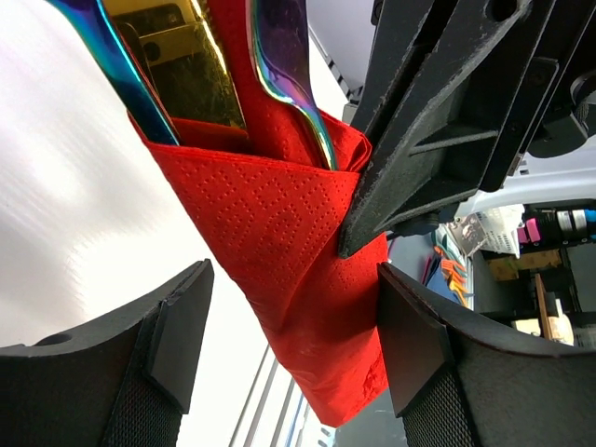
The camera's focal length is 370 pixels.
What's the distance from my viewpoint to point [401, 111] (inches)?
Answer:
3.9 inches
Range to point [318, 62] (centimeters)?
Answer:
54.2 centimeters
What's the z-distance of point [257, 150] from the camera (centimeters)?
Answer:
7.9 centimeters
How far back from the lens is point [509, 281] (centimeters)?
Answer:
438.9 centimeters
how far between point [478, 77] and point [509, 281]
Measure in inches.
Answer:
196.5 inches
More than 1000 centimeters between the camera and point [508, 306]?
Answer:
No
